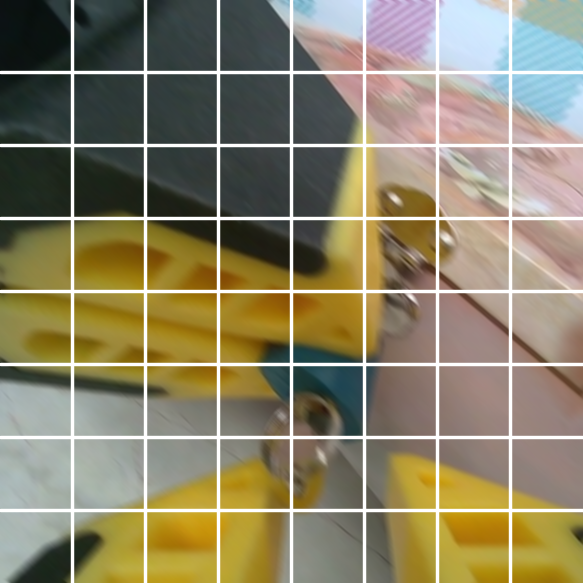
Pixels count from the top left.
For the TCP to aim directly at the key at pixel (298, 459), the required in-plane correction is 0.6 cm to the left and 1.4 cm up.
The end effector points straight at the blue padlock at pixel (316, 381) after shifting 0.4 cm to the left and 2.3 cm up.
